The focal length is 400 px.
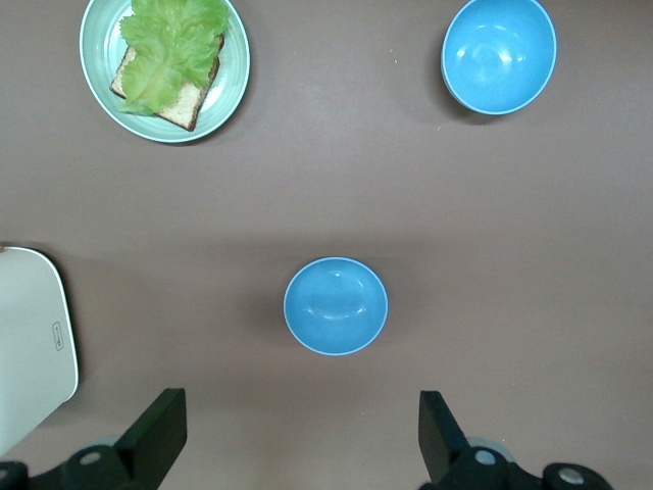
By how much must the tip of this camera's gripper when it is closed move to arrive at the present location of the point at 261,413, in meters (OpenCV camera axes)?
(-0.093, 0.187, 0.433)

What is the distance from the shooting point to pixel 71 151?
509 mm

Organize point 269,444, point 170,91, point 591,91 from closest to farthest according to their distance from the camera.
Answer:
point 170,91 < point 591,91 < point 269,444

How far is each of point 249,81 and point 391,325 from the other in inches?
15.01

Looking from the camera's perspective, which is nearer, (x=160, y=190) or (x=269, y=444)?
(x=160, y=190)

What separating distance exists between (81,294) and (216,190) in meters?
0.245

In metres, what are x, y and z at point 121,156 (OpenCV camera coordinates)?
(-0.271, -0.121, 0.512)

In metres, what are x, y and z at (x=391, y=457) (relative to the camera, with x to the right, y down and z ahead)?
(0.097, 0.328, 0.619)

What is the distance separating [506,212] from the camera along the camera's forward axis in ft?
1.776

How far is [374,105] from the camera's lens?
508 millimetres

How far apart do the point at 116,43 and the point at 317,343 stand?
0.452 metres

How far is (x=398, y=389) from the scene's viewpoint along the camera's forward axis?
594mm

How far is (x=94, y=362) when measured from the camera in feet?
1.876

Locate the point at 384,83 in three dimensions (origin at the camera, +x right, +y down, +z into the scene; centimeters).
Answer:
(6.9, -21.2, 50.2)

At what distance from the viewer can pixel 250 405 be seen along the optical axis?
23.37 inches

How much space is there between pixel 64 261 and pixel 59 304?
59 millimetres

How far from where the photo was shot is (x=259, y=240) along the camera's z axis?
541 mm

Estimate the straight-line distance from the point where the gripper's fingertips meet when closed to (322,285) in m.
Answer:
0.384

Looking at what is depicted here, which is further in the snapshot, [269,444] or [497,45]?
[269,444]

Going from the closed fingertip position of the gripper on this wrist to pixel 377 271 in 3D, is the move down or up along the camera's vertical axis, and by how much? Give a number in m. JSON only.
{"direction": "up", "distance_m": 0.032}

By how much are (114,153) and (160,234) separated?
0.388ft

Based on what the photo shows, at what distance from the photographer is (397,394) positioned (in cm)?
59.6

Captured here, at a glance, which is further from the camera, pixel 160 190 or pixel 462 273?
pixel 462 273

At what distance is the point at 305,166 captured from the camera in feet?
1.711

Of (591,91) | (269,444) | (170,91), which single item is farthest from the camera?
(269,444)

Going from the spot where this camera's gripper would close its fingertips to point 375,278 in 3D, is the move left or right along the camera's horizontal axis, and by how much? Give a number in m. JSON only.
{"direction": "right", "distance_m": 0.070}

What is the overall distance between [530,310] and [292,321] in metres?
0.345
